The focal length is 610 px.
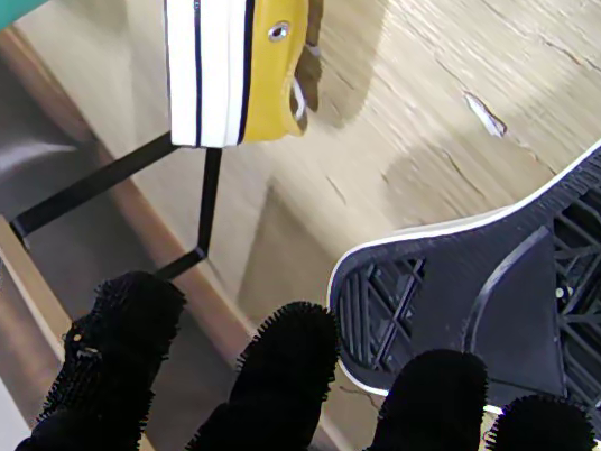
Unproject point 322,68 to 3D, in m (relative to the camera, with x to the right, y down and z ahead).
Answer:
(0.008, -0.071, 0.292)

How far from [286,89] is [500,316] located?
13.0 centimetres

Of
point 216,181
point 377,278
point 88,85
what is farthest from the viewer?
point 88,85

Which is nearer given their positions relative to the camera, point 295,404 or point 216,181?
point 295,404

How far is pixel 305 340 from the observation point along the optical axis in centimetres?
13.5

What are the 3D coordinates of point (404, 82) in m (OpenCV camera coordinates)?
(0.038, -0.056, 0.260)

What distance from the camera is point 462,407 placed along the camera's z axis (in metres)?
0.122

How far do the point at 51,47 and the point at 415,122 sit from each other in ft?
1.485

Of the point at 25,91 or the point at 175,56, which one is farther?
the point at 25,91

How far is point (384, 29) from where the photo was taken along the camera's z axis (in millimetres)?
253

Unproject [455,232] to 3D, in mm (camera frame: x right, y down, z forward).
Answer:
(46, 2, 208)

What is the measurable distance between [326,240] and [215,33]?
6.53 inches

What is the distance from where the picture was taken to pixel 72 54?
0.547m

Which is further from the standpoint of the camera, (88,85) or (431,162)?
(88,85)

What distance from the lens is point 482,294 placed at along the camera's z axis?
0.641ft

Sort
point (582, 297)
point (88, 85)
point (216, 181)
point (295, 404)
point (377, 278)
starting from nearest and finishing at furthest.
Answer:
1. point (295, 404)
2. point (582, 297)
3. point (377, 278)
4. point (216, 181)
5. point (88, 85)

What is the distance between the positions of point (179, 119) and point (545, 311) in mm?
161

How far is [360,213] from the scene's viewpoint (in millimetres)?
330

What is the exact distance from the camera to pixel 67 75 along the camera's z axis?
592 millimetres

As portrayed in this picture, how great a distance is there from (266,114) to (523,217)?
0.409 ft

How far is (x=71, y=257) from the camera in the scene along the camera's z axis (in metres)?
0.547

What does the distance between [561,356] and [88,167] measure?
512 millimetres

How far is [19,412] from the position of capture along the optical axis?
0.475m
